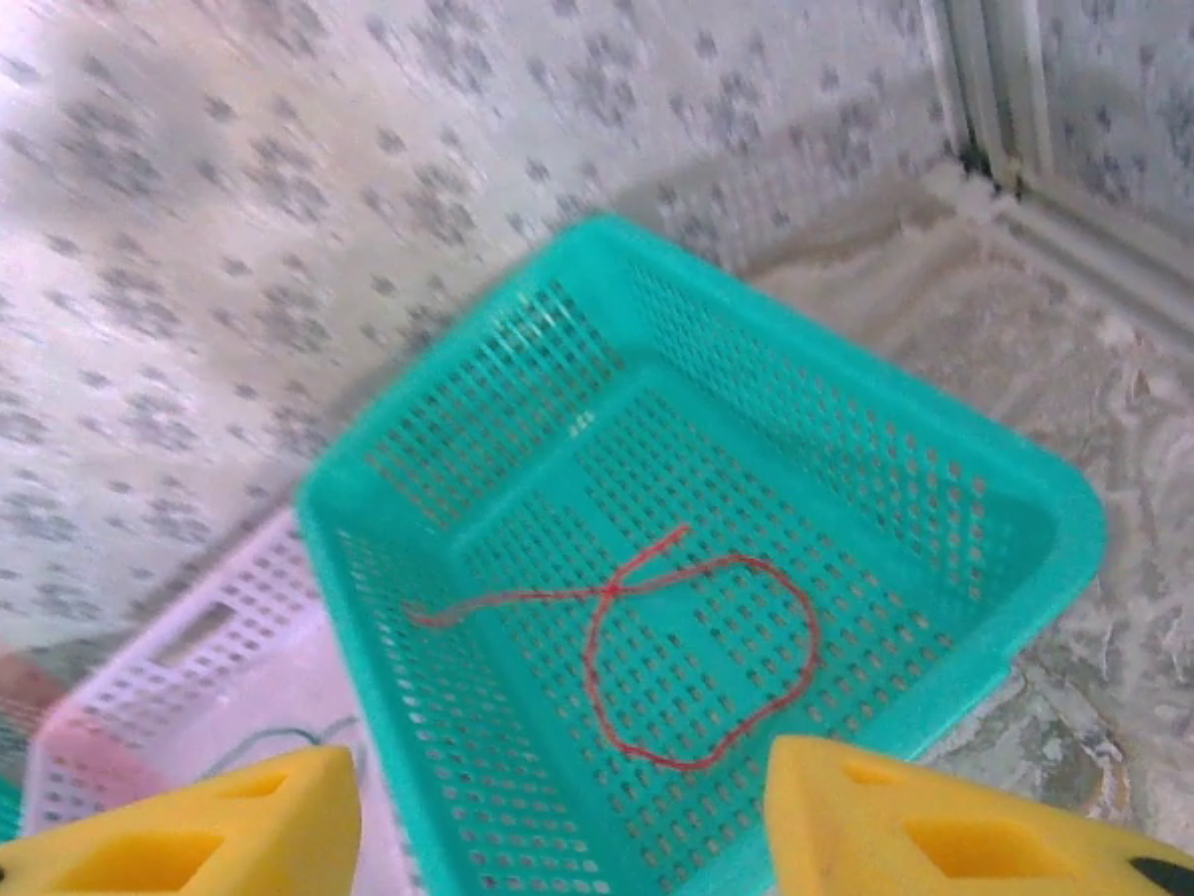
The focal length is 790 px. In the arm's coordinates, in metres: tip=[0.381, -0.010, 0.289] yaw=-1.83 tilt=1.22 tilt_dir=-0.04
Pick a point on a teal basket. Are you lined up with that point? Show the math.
Teal basket: at (624, 396)
Going straight down, the gripper lands: below the picture
Error right in the picture ≈ -0.095 m
Error up in the picture ≈ 0.352 m
Picture right, in the arm's axes = (cos(yaw), sin(yaw)) = (cos(-1.83), sin(-1.83)) = (-0.256, -0.967)
Picture up, in the arm's axes = (-sin(yaw), cos(yaw)) = (0.967, -0.256)
Move = error right × picture right + error up × picture up = -0.095 × (-0.256, -0.967) + 0.352 × (0.967, -0.256) = (0.365, 0.002) m
Target = tip + move = (0.381, -0.010) + (0.365, 0.002) = (0.746, -0.008) m
Length of the move = √(0.365² + 0.002²) = 0.365 m
Lined up (within 0.02 m)? 0.365 ≥ 0.02, so no
